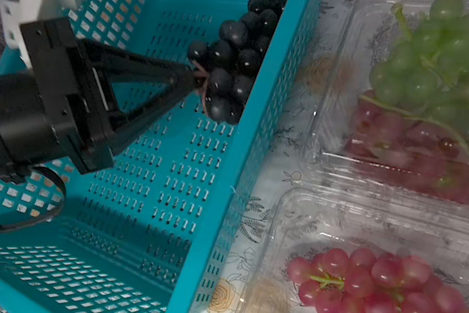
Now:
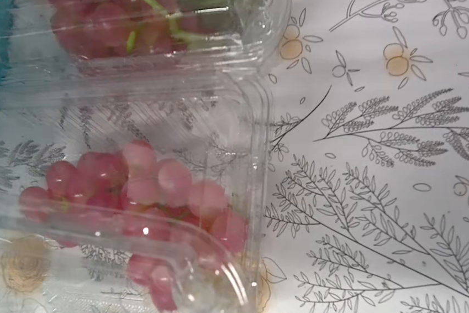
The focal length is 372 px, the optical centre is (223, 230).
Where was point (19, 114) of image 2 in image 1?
[277, 181]
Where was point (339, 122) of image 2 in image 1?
out of view
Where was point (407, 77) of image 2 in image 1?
out of view
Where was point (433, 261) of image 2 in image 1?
out of view
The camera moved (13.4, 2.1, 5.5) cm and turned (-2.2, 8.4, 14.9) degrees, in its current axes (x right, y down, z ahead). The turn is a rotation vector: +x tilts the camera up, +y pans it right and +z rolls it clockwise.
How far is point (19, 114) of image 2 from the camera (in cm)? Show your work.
In image 1: (277, 181)
Lens distortion: small, but non-square pixels can throw off triangulation
Depth by eye ~ 26.7 cm
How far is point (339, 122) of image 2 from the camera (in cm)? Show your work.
In image 1: out of view, so can't triangulate
Depth by eye ~ 20.1 cm
